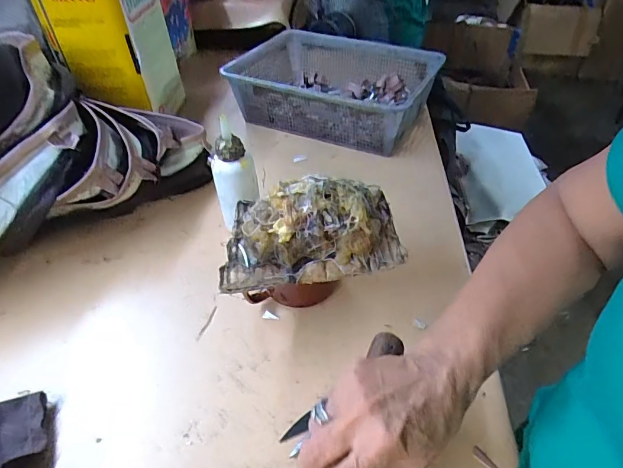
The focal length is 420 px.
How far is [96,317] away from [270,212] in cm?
21.7

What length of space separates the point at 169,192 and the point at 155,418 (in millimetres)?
297

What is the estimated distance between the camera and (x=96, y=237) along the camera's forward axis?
0.527 metres

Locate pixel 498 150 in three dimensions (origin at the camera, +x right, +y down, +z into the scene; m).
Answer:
(0.539, -0.239, 1.182)

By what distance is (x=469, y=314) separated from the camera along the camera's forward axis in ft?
0.989

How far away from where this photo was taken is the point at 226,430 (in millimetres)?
355

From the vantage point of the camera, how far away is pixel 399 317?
42.4cm

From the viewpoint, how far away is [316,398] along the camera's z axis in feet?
1.204

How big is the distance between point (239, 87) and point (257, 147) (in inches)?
3.63

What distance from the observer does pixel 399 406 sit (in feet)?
0.815

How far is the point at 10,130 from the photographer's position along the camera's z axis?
0.449 m

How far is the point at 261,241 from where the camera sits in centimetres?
37.0

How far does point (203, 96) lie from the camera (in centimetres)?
82.9

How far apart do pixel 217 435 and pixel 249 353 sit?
2.98 inches

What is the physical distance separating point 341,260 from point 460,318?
0.116 meters

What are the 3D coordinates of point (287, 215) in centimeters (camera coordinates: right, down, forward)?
(-1.9, -1.5, 35.9)

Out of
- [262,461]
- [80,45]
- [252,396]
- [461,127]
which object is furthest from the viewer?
[461,127]

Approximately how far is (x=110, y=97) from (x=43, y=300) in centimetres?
31.9

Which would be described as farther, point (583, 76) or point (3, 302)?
point (583, 76)

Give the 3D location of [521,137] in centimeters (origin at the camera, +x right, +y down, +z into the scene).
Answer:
(63.9, -29.2, 124.2)

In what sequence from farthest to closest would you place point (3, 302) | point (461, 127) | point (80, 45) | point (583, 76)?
point (583, 76) → point (461, 127) → point (80, 45) → point (3, 302)

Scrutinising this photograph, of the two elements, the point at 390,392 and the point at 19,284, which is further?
the point at 19,284

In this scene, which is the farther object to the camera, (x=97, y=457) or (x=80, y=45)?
(x=80, y=45)
